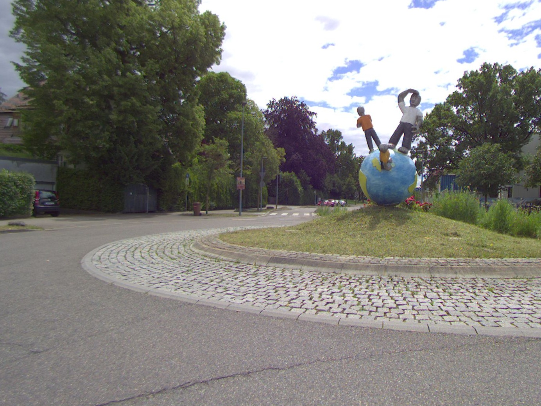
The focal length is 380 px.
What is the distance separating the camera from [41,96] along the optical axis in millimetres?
24913

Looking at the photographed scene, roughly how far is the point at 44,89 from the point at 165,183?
31.5 feet

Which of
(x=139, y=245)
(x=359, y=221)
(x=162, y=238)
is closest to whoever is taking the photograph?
(x=359, y=221)

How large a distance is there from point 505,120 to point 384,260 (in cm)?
3946

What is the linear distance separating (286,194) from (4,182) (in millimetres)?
51621

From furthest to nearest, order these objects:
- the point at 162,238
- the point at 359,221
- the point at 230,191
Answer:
1. the point at 230,191
2. the point at 162,238
3. the point at 359,221

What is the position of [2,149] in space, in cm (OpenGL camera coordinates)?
(-1707, 331, -2658)

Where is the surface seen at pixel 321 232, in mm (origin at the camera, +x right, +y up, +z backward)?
(1325, -726, -9772)

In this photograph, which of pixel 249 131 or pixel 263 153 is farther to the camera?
pixel 249 131

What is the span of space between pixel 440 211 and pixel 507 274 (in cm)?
683

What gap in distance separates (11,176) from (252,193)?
30404 mm

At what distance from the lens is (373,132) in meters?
12.2

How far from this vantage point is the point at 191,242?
10578 millimetres

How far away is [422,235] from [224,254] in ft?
15.2

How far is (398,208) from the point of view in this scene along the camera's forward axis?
11373mm

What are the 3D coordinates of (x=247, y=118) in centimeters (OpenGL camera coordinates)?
(-266, 954, -4562)

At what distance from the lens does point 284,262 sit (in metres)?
7.31

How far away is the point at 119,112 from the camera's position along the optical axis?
25.6 meters

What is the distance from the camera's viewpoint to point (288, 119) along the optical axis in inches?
3052

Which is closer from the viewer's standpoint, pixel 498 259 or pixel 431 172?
pixel 498 259

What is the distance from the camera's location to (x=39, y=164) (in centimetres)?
2729

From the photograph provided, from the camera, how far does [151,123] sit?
26821 millimetres

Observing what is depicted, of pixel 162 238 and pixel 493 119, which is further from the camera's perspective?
pixel 493 119
